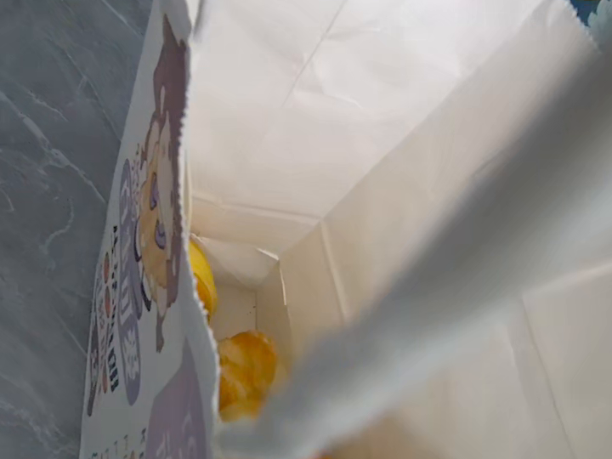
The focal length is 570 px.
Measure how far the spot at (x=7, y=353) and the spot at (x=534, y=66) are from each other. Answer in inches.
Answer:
12.1
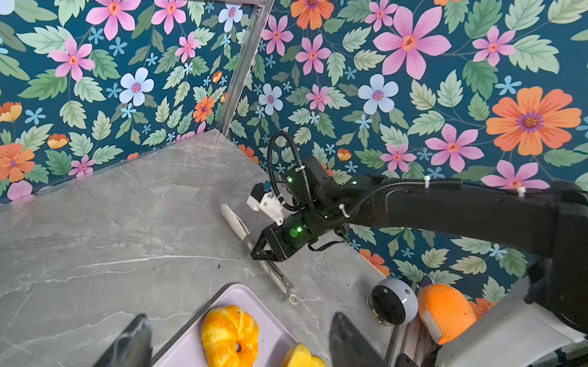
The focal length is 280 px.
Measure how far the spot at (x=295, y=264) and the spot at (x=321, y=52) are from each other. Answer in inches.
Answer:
19.8
